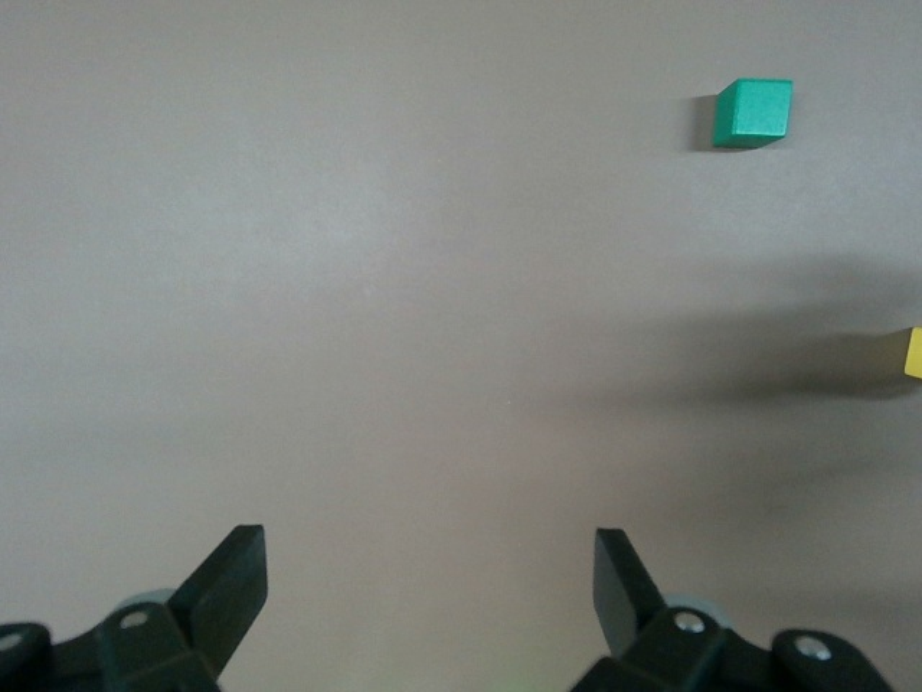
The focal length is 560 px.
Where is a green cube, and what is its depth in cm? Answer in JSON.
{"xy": [754, 107], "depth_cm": 50.1}
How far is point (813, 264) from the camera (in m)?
0.564
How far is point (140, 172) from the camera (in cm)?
58.9
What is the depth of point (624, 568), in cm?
12.7
